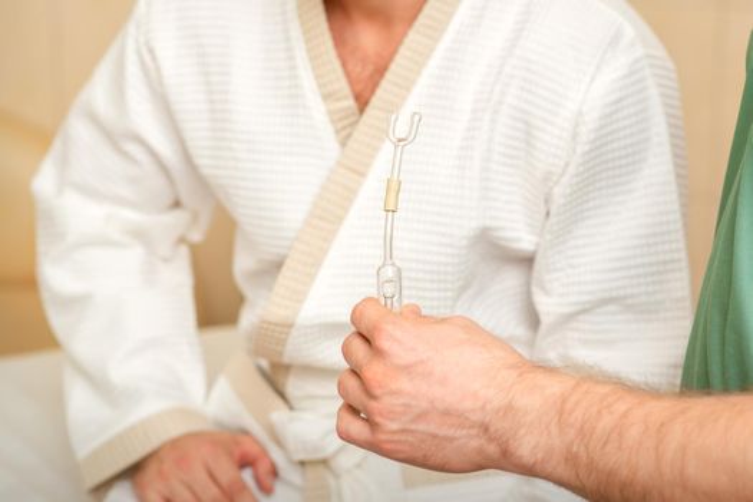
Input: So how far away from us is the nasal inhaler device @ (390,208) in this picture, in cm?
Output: It's about 98.5 cm away.
